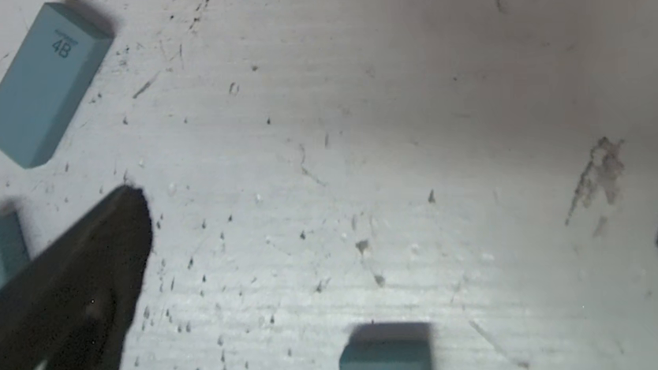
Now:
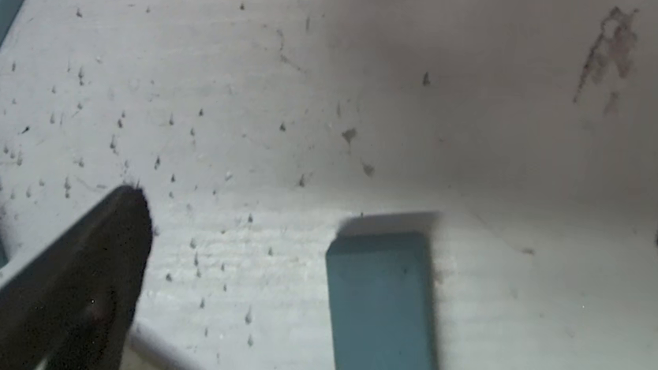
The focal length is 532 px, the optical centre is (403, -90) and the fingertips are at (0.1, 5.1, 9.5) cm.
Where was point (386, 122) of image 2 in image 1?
[396, 235]
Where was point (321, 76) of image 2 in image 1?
[338, 189]
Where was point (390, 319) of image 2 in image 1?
out of view
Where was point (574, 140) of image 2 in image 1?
[566, 262]
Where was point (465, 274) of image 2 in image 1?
out of view
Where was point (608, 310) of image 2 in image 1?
out of view
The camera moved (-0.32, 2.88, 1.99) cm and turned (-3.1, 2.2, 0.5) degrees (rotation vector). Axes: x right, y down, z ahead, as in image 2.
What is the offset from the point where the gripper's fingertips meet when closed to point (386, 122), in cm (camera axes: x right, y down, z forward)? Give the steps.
In image 1: (396, 235)
Lens distortion: small, but non-square pixels can throw off triangulation
Depth ≈ 14.4 cm
Right of the camera ≈ -0.5 cm
Down from the camera ≈ 5.4 cm
From the fingertips = (right, down, depth) − fingertips = (-0.5, 5.4, 14.4) − (0.1, 5.1, 9.5) = (-0.6, 0.3, 4.9) cm
Would the fingertips close on that exact spot? no
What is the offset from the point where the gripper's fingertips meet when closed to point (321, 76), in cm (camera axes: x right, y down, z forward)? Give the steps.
In image 1: (338, 189)
Lens distortion: small, but non-square pixels can throw off triangulation
Depth ≈ 14.8 cm
Right of the camera ≈ -2.3 cm
Down from the camera ≈ 4.3 cm
From the fingertips = (right, down, depth) − fingertips = (-2.3, 4.3, 14.8) − (0.1, 5.1, 9.5) = (-2.4, -0.8, 5.3) cm
Would the fingertips close on that exact spot? no
